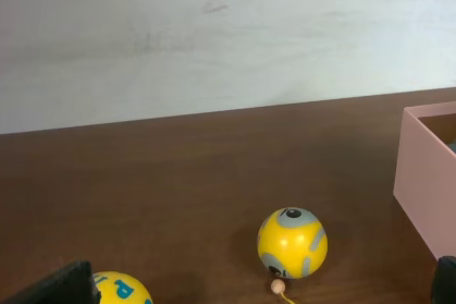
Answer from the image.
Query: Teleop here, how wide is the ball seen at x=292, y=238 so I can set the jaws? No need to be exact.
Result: Approx. 5 cm
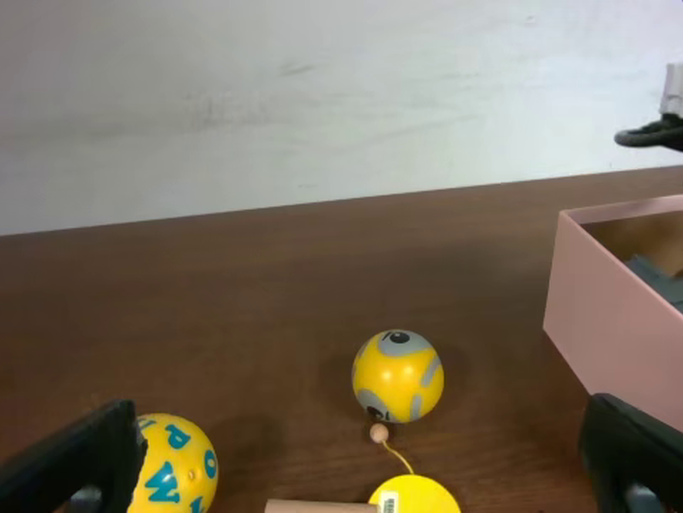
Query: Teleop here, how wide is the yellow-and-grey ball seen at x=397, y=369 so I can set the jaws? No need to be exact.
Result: Approx. 5 cm
